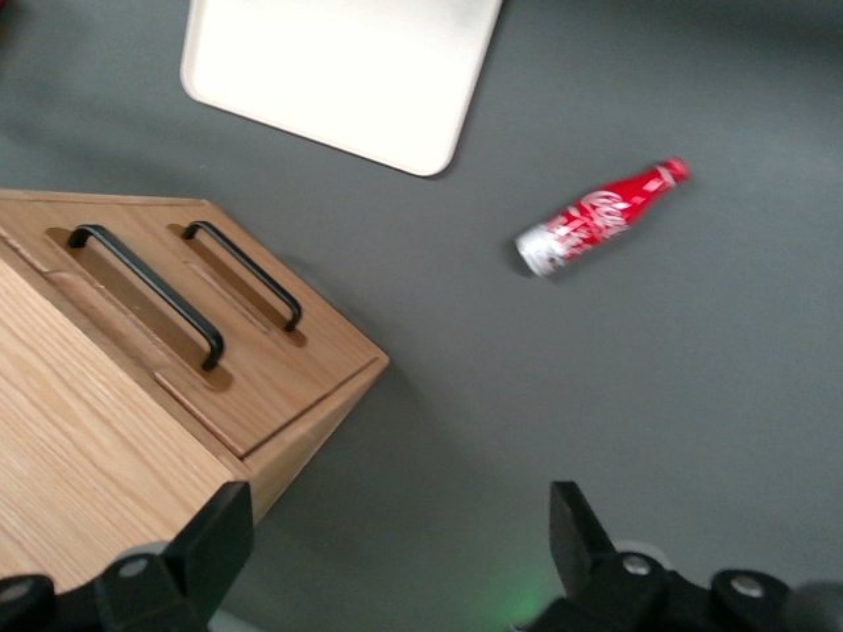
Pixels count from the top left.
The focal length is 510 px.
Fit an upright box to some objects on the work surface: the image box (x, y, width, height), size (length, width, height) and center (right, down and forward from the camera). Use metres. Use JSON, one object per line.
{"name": "red coca-cola bottle", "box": [516, 157, 174, 119], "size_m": [0.189, 0.054, 0.034], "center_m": [0.197, -0.113, 0.554]}

